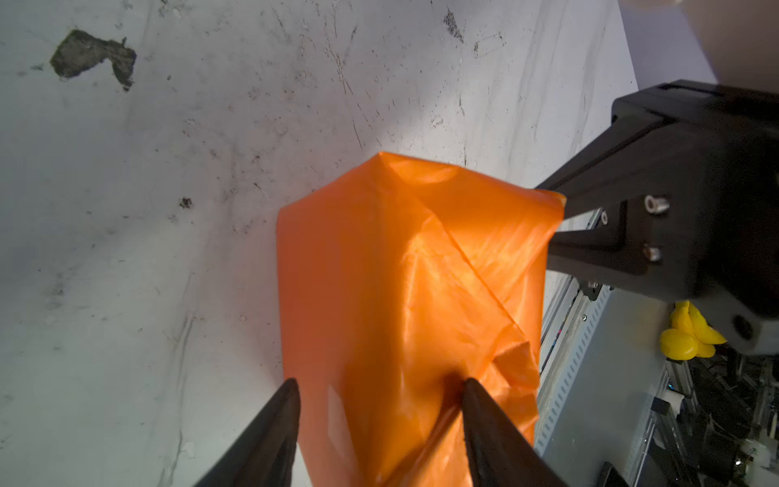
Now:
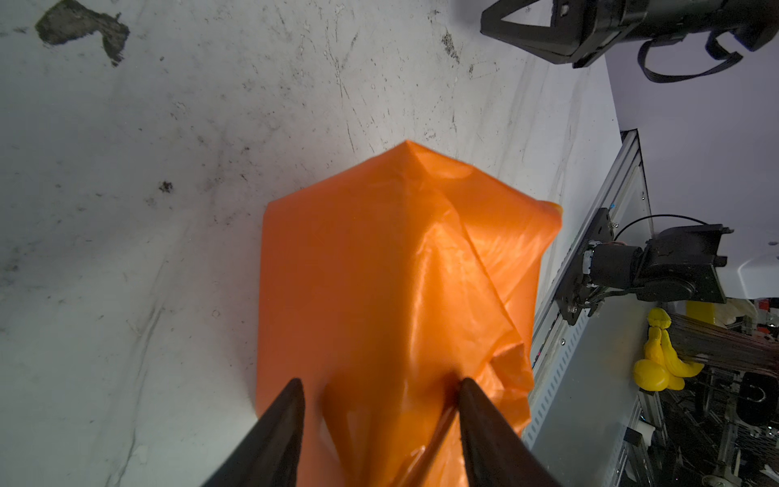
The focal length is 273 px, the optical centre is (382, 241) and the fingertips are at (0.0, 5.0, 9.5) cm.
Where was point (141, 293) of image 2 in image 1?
[173, 304]
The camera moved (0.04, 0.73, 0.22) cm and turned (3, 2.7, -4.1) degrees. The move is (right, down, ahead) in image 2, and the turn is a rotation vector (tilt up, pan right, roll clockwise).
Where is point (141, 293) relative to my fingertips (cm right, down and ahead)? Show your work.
In image 1: (173, 304)
Lens distortion: small, but non-square pixels can throw off triangulation
Estimated depth ~ 14.6 cm
Right of the camera ~ -12.9 cm
Down from the camera ~ 2.6 cm
Offset = (right, down, depth) - fingertips = (-12.9, 2.6, 14.6) - (0.0, 5.0, 9.5) = (-12.9, -2.4, 5.1) cm
Between the fingers? no
